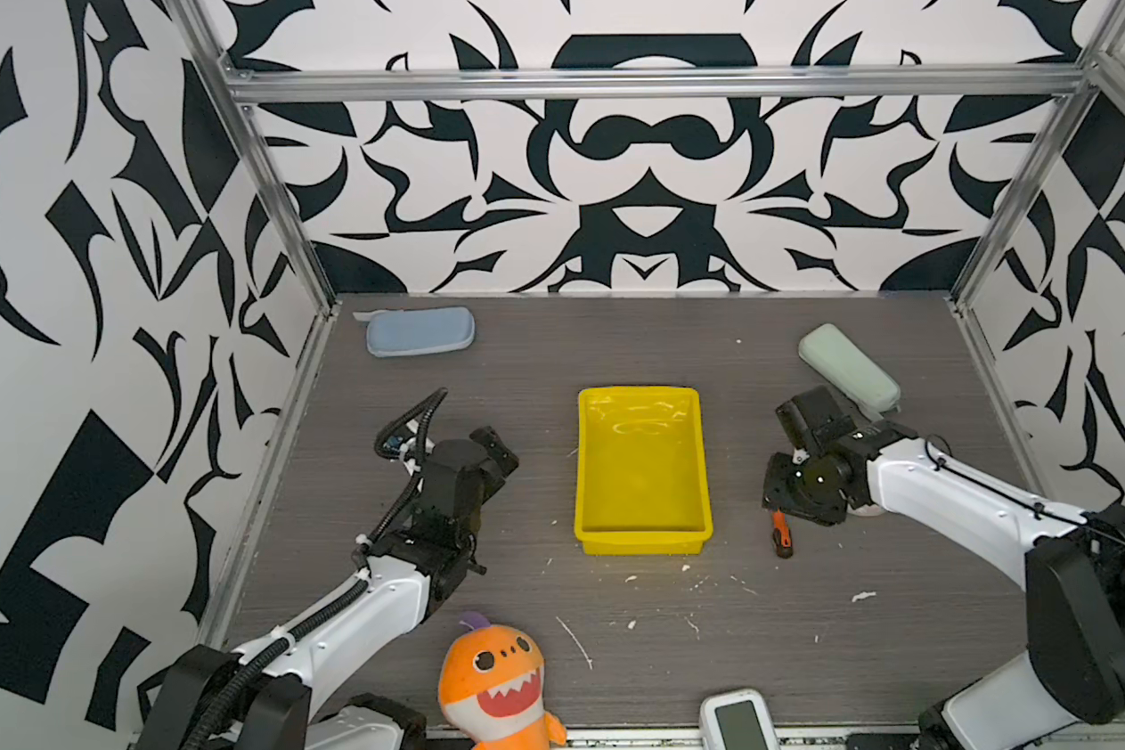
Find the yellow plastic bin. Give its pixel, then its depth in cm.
(642, 486), 99.3 cm
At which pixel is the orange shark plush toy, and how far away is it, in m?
(492, 682), 0.733 m
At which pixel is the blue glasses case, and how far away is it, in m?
(419, 330), 1.146 m
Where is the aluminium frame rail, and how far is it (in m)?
(236, 85), 0.939 m
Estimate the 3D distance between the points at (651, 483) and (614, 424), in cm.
12.8
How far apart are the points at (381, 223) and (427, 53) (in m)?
0.324
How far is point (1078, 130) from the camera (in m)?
0.989
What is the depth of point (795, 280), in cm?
125.9
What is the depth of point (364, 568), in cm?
59.1
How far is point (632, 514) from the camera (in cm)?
96.8
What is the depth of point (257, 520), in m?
1.010
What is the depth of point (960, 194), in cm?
112.6
